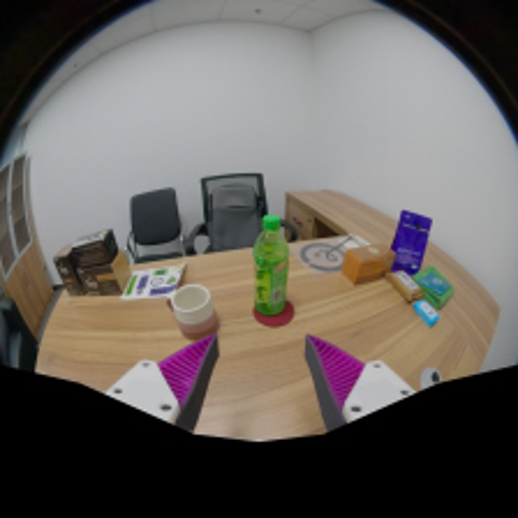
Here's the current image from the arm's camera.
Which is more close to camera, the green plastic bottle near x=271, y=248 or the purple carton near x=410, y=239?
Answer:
the green plastic bottle
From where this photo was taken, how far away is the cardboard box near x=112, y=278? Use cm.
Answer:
42.1 cm
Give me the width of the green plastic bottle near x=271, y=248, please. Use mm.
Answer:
57 mm
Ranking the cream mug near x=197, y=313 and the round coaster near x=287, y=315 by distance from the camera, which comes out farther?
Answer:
the round coaster
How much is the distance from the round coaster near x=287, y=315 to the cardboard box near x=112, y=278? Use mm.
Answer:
450 mm
